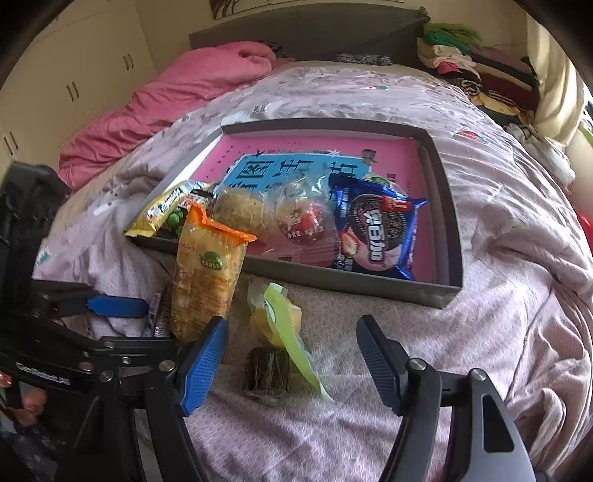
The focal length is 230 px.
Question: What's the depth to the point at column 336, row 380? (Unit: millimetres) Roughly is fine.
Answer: ~123 mm.

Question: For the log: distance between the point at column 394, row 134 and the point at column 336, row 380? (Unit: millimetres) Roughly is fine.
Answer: ~281 mm.

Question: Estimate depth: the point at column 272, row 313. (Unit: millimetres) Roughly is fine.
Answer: ~107 mm.

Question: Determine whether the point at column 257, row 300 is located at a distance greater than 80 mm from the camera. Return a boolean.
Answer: True

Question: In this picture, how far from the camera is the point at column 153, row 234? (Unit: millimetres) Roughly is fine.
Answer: ~178 mm.

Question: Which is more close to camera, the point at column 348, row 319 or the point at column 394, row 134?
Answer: The point at column 348, row 319.

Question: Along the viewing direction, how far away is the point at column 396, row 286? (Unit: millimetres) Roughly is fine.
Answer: ~121 mm.

